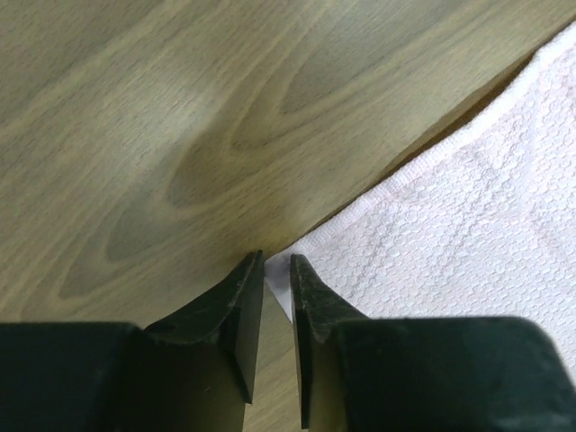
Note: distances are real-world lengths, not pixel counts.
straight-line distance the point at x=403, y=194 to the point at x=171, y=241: 10.0 centimeters
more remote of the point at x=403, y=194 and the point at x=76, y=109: the point at x=403, y=194
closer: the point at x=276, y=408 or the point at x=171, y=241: the point at x=171, y=241
